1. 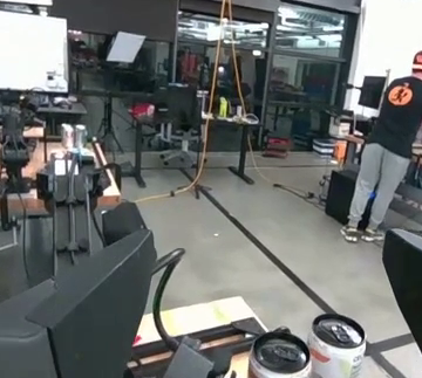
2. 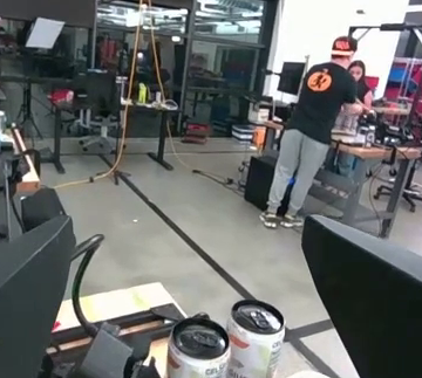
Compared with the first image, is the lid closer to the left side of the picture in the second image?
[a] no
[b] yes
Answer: [b]
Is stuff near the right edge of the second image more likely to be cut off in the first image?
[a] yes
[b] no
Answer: [a]
